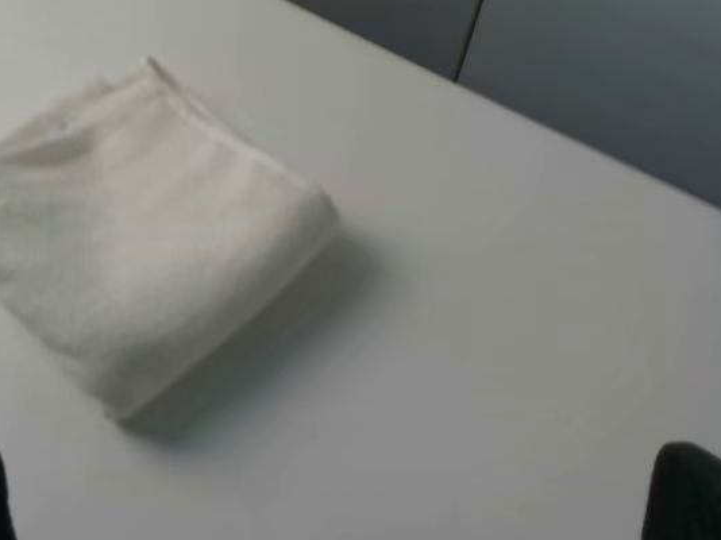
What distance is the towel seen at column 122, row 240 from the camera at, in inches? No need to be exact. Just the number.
17
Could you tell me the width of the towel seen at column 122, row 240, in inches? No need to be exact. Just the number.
6
